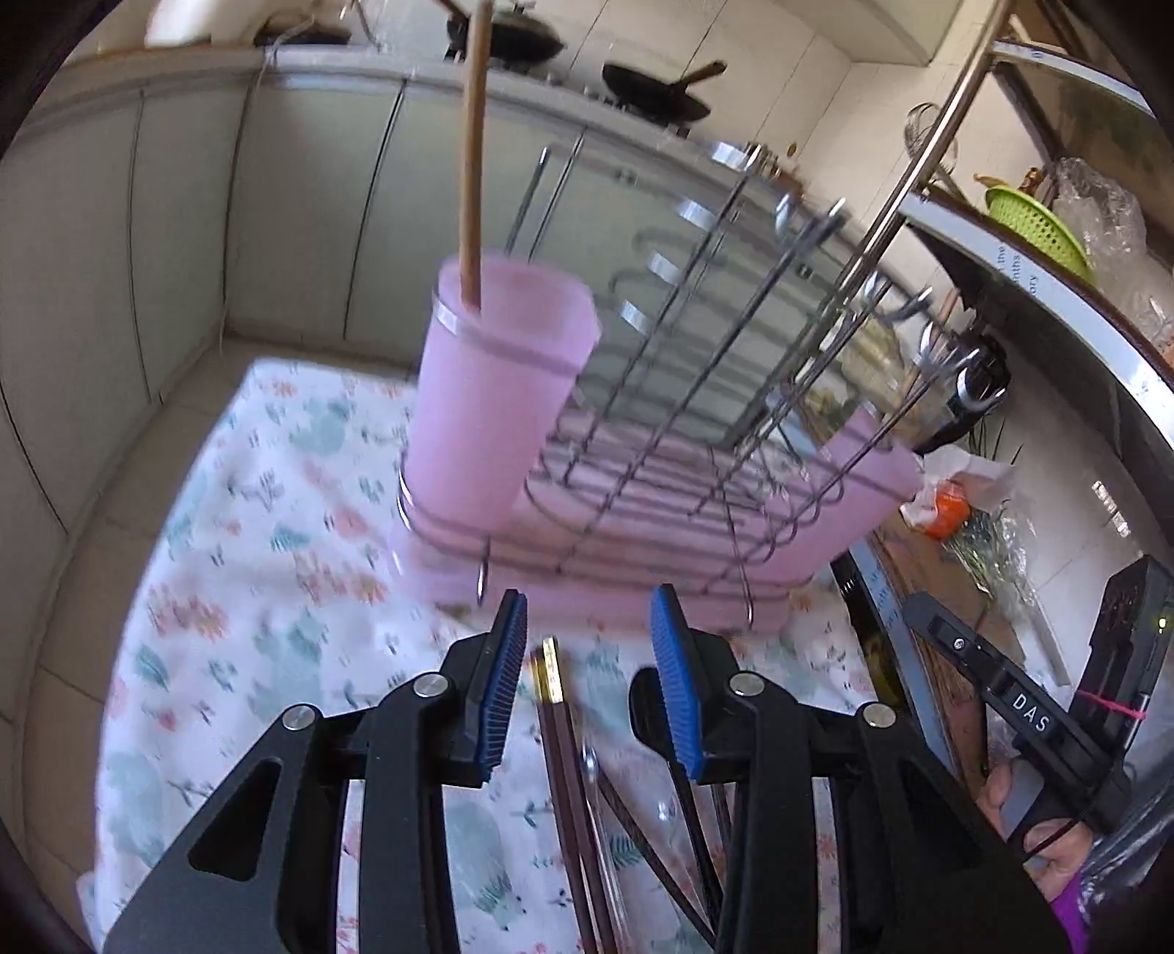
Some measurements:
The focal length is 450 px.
- If the floral cloth seen at (266,604) swapped spots with whatever lies at the centre of the frame, would the floral cloth seen at (266,604) head right or left?
= right
- If an editor dragged the two together until they overlapped, respecting occlusion by depth, which of the black spoon seen at (646,700) or the pink cup seen at (499,372) would stay fully visible?
= the pink cup
